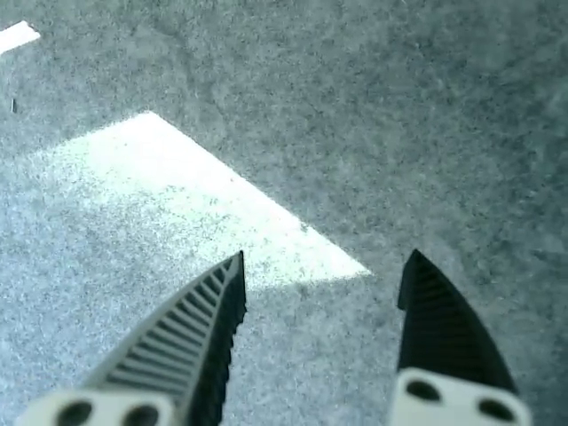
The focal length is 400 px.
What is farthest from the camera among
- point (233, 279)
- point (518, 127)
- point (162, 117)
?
point (162, 117)

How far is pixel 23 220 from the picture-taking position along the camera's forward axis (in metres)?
0.281

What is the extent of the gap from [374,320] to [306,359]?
0.048 metres

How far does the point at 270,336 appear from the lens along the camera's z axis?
24.5 cm

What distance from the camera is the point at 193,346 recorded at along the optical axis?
0.294 feet

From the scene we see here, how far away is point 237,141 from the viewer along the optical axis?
0.236 meters

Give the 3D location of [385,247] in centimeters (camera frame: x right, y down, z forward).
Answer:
(5.7, 1.8, 22.4)

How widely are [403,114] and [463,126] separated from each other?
3.1cm

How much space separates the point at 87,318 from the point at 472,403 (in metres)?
0.272

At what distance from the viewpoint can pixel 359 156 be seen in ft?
0.725

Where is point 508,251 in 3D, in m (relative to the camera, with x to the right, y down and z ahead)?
(0.118, 0.019, 0.211)

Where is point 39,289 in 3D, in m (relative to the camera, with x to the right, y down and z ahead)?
(-0.174, 0.053, 0.287)

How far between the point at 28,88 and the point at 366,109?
0.222 meters

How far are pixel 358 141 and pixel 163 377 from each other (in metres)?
0.170

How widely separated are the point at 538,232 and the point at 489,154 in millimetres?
47

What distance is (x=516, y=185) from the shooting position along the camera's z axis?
0.677 ft

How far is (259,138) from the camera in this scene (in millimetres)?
232

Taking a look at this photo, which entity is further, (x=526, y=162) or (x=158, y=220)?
(x=158, y=220)

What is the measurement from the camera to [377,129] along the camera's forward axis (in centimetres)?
21.7

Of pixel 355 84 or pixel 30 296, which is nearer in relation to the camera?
pixel 355 84

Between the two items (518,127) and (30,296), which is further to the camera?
(30,296)

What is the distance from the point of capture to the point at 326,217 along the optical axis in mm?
229

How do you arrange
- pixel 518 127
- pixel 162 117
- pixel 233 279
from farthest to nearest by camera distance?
pixel 162 117 → pixel 518 127 → pixel 233 279
